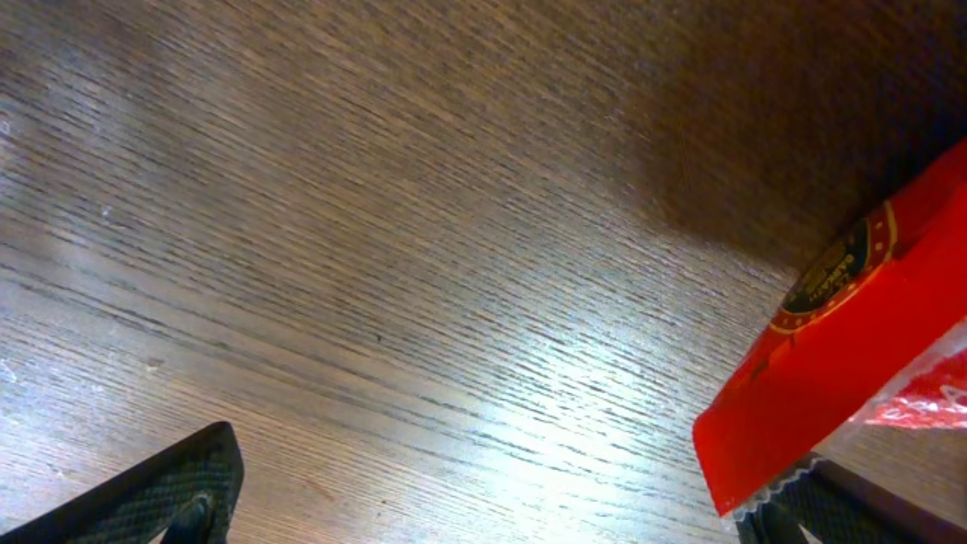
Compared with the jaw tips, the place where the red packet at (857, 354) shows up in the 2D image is higher.
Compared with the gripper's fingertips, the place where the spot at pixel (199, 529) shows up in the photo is lower.
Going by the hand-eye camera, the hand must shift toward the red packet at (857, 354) up.
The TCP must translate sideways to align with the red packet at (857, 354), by 5.7 centimetres right.
